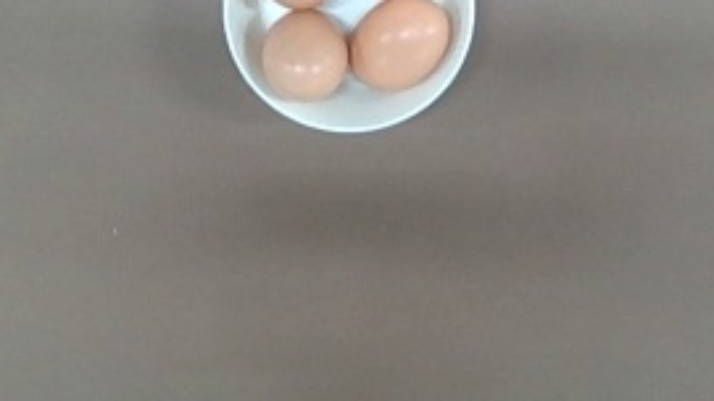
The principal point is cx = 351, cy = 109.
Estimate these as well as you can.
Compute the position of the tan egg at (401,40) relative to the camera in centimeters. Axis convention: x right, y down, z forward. (2.4, -3.3, 49.0)
